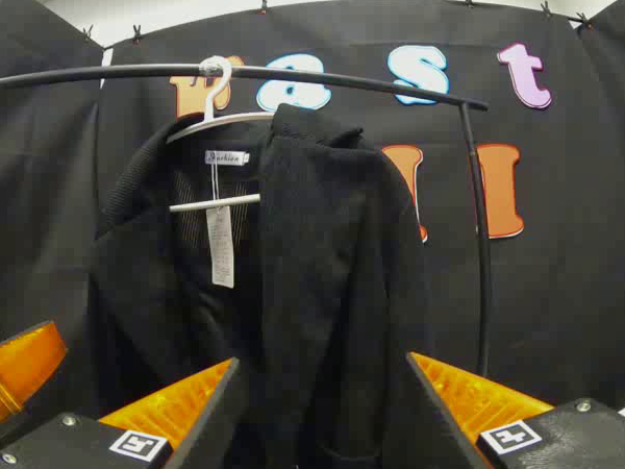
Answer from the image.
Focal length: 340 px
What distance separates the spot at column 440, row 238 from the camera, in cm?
85.2cm
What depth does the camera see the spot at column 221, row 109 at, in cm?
102.7cm
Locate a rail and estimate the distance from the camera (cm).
column 191, row 69, 34.7cm
